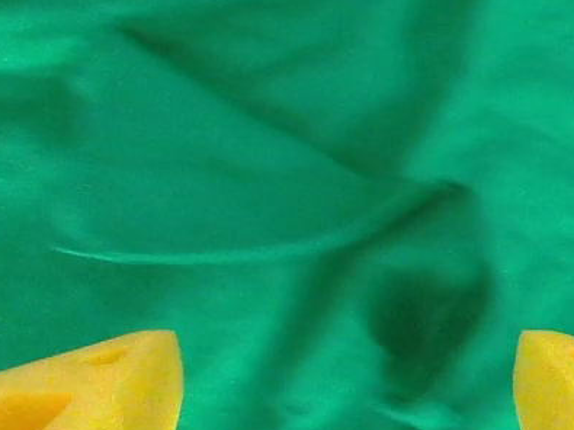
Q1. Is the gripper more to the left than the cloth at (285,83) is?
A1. no

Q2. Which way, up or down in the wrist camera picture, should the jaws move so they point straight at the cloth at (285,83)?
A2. up

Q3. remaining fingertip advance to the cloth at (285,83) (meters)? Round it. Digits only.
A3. 0.09

